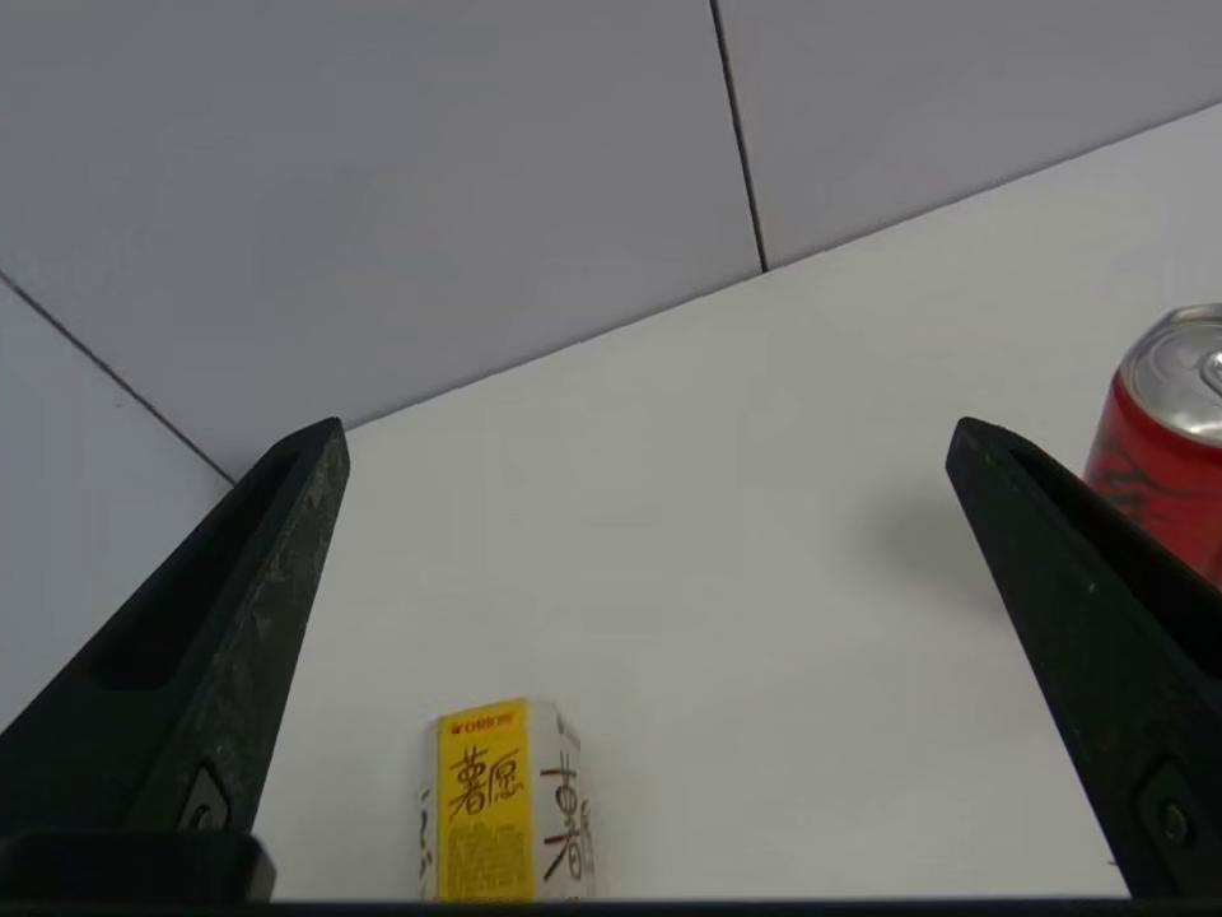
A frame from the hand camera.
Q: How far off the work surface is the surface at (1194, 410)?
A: Its height is 14.6 centimetres.
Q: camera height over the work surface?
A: The camera is at 37.0 centimetres.
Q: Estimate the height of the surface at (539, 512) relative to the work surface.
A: It's 0.0 centimetres up.
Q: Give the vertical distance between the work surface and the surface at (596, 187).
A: Its height is 10.7 centimetres.
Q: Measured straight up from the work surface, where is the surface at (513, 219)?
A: Its height is 10.9 centimetres.
